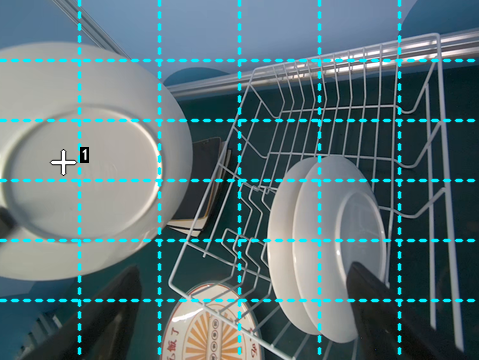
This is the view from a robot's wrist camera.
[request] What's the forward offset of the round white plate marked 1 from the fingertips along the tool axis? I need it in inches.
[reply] Approximately 3.7 inches
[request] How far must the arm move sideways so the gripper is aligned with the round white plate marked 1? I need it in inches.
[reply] Left 5.6 inches
